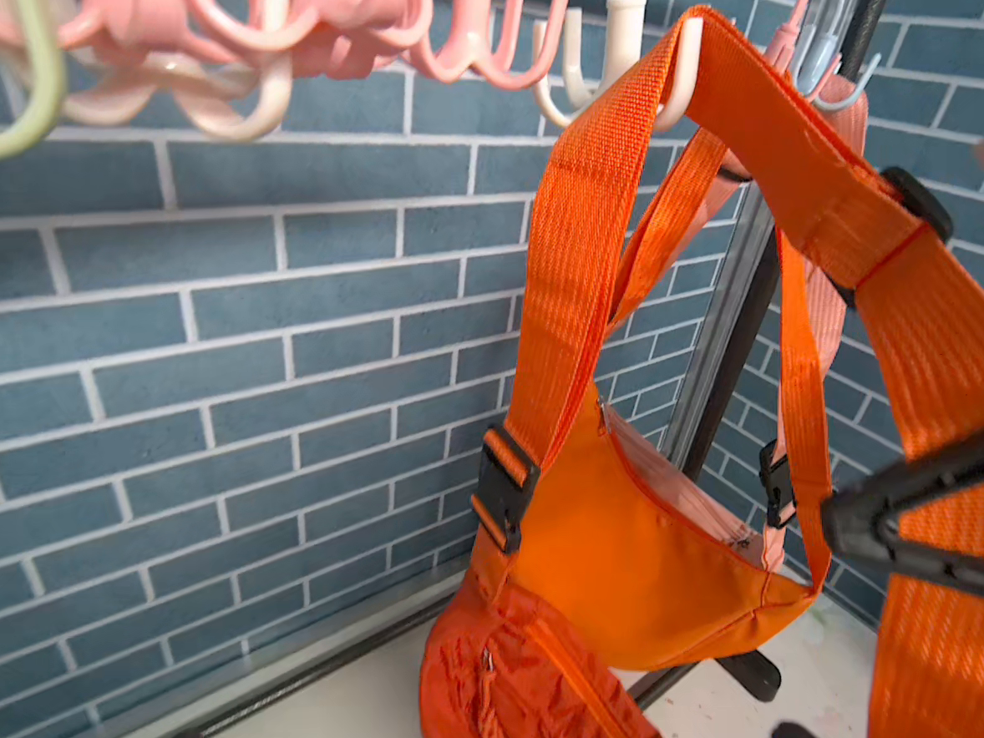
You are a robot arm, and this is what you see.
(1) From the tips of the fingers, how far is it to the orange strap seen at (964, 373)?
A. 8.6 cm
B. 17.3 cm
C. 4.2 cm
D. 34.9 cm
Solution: B.
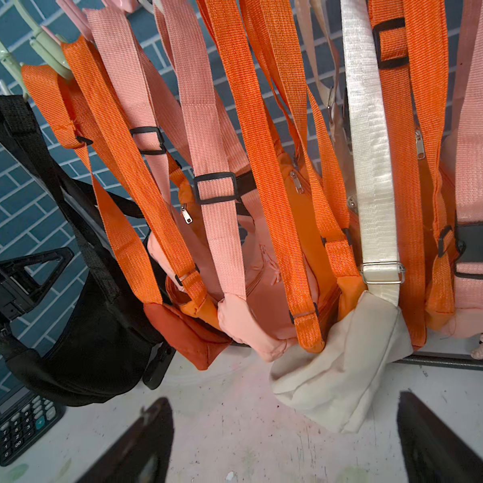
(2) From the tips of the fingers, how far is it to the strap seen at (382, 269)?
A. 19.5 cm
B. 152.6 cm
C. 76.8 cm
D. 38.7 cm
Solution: A.
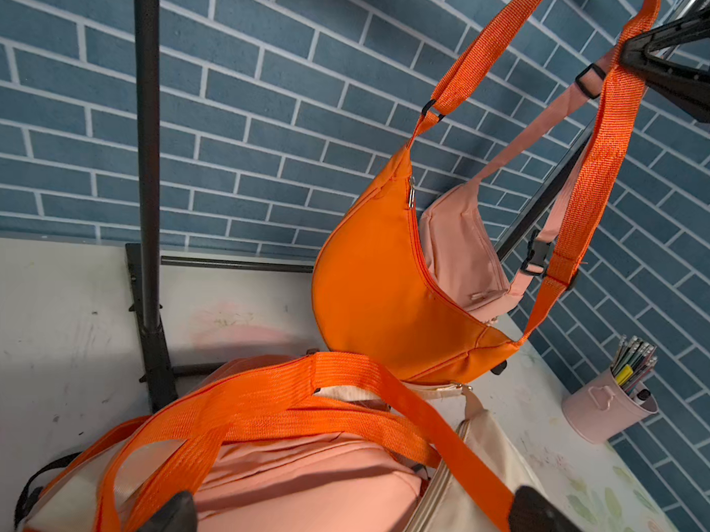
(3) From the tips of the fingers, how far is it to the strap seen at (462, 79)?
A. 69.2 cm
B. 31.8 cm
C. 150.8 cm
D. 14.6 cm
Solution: B.
